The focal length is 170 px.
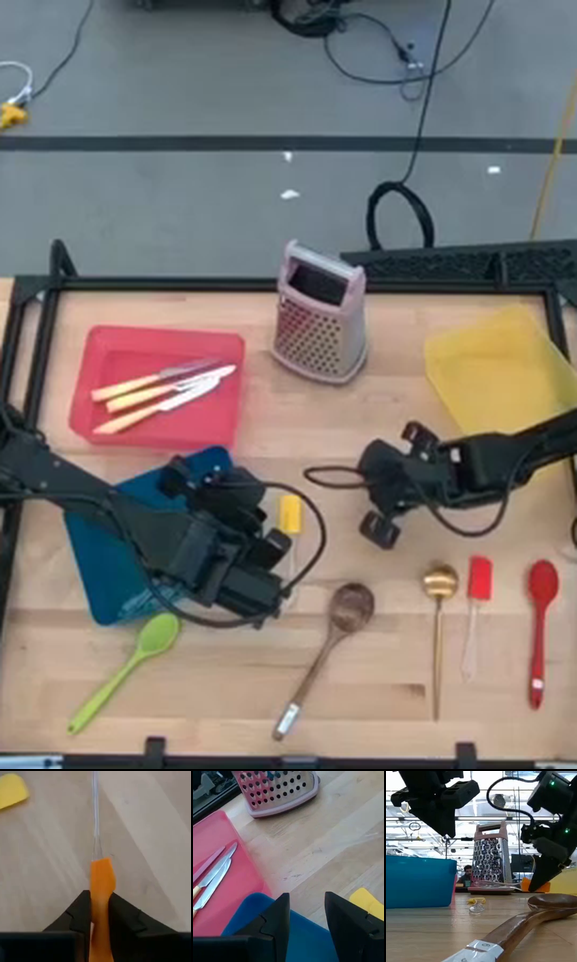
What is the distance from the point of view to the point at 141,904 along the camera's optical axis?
0.420ft

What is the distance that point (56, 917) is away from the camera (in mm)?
122

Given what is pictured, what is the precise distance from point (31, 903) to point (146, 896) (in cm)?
8.4

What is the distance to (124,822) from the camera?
0.146m

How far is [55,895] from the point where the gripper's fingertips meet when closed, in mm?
35

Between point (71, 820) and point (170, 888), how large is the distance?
0.093 metres

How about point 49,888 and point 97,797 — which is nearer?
point 49,888

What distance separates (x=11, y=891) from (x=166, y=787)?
15.7cm

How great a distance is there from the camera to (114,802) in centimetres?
15.1

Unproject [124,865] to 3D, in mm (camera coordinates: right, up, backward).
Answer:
(22, 1, -136)

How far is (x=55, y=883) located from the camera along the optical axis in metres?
0.128

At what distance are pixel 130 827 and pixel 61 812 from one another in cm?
5.9

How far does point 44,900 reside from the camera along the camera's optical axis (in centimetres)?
12.4

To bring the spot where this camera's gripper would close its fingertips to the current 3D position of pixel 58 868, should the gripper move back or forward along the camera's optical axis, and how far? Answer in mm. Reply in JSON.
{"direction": "forward", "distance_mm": 22}

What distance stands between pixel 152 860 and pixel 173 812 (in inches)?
1.88

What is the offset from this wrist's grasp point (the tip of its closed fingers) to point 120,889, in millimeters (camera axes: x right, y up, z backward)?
(17, 3, -21)

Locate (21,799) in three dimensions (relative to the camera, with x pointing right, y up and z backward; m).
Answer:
(-0.062, 0.057, -0.141)

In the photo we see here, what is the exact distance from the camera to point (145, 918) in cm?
7.1

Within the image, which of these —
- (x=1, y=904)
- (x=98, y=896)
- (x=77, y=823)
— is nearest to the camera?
(x=98, y=896)

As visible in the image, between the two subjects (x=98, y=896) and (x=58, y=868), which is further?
(x=58, y=868)

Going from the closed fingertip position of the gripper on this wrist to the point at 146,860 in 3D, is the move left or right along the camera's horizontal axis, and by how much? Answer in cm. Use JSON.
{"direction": "right", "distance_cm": 3.8}

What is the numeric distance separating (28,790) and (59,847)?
62 mm

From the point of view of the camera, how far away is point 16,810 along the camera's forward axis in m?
0.143

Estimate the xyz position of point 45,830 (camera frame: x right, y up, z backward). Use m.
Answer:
(-0.041, 0.030, -0.140)

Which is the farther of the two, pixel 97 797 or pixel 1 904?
pixel 97 797

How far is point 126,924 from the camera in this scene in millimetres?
67

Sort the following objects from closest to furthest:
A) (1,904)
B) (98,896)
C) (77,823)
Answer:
(98,896) → (1,904) → (77,823)
